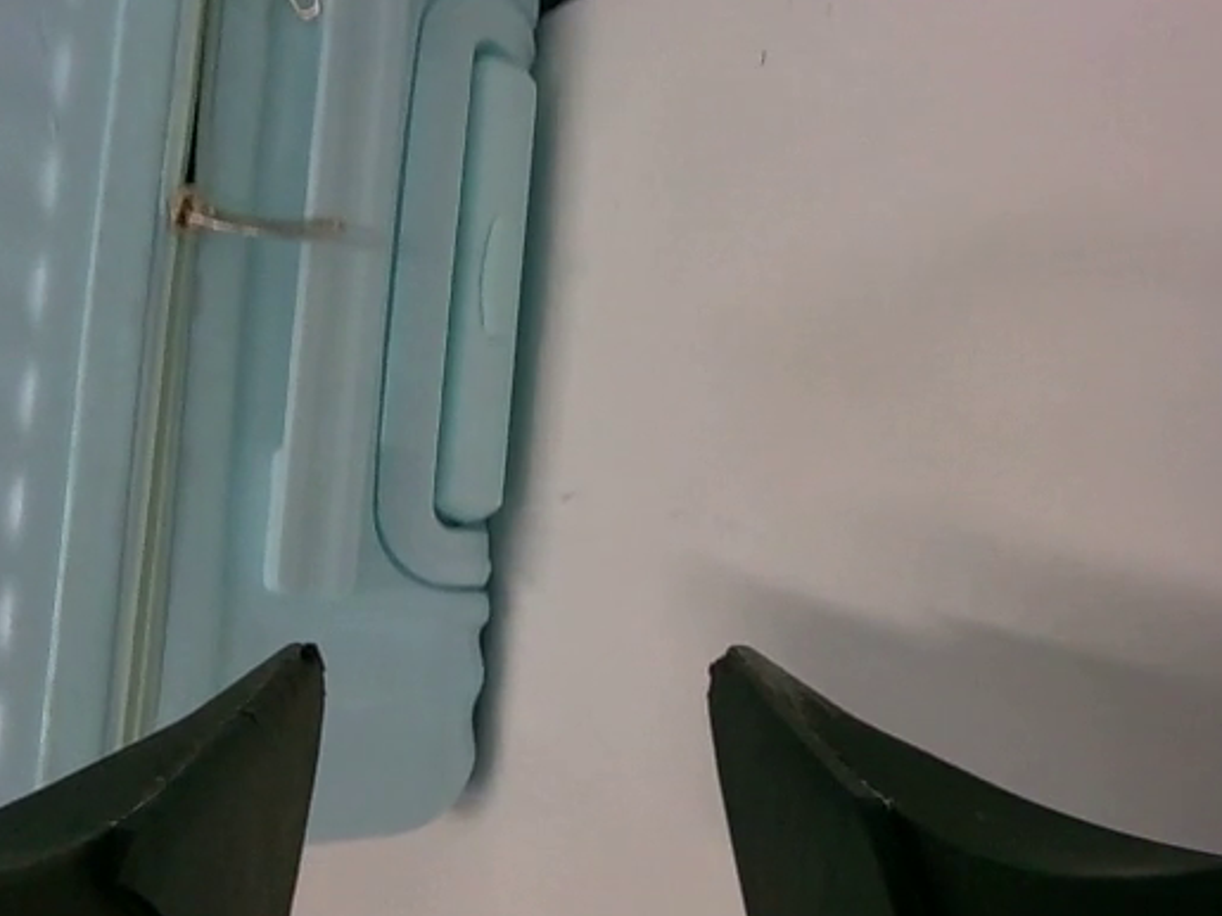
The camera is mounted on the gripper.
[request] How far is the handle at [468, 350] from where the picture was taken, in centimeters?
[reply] 30.1 centimeters.
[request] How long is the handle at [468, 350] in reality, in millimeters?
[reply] 153 millimeters.
